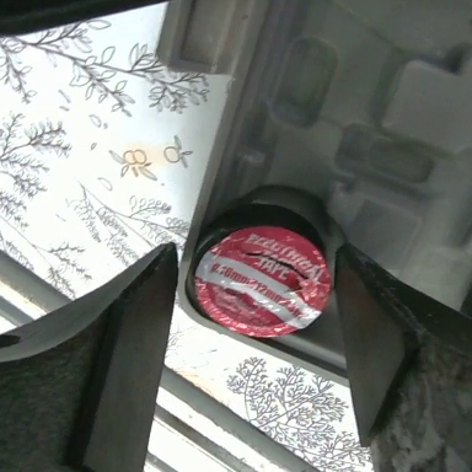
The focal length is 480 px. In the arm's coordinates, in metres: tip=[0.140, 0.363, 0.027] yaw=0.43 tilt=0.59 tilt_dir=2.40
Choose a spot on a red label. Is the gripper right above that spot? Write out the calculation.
Red label: pixel (262, 279)
Spot straight below the gripper: (255, 256)
Offset right in the image ≈ 0.005 m
Offset up in the image ≈ 0.000 m
Image right, in the arm's axes = (cos(yaw), sin(yaw)) = (cos(0.43), sin(0.43)) = (0.909, 0.417)
Image up, in the arm's axes = (-sin(yaw), cos(yaw)) = (-0.417, 0.909)
Move = offset right × image right + offset up × image up = 0.005 × (0.909, 0.417) + 0.000 × (-0.417, 0.909) = (0.005, 0.002) m
Goal = tip + move = (0.140, 0.363) + (0.005, 0.002) = (0.145, 0.365) m
Distance to move = √(0.005² + 0.002²) = 0.005 m
Lined up (within 0.02 m)? 0.005 < 0.02, so yes
